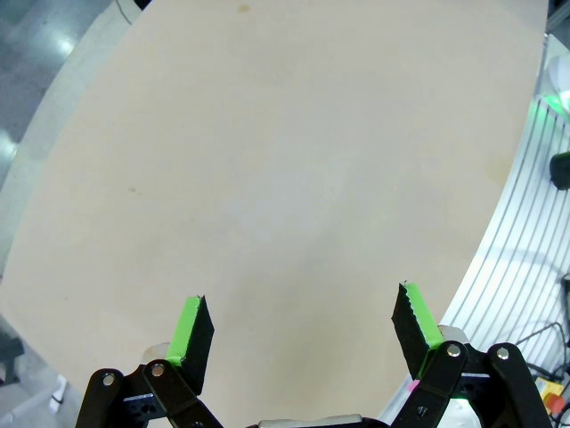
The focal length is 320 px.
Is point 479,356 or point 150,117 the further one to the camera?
point 150,117

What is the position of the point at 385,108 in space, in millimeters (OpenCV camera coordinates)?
(131, -144, 391)

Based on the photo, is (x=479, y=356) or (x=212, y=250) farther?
(x=212, y=250)

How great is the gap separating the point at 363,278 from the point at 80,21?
2018mm

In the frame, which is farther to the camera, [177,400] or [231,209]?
[231,209]

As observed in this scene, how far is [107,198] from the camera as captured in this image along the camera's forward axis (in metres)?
0.392

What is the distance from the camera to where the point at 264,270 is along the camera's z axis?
38.3 cm

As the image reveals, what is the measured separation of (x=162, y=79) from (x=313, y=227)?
289 mm

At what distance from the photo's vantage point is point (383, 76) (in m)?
0.394

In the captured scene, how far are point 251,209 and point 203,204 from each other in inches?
2.37

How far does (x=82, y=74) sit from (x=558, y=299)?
205.6 cm

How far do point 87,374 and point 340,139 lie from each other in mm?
492

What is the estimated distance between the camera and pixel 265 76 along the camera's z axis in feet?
1.301

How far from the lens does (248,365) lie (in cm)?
37.8

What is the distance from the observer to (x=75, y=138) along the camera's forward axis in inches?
15.63

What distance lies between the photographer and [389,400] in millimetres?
372

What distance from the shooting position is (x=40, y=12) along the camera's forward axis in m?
1.377

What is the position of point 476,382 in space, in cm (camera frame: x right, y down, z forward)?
(6.1, 5.2, 8.1)

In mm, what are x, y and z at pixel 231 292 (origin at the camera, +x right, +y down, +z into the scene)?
(-65, 90, 383)

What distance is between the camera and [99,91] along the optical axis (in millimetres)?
400

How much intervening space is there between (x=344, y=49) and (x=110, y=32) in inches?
61.49
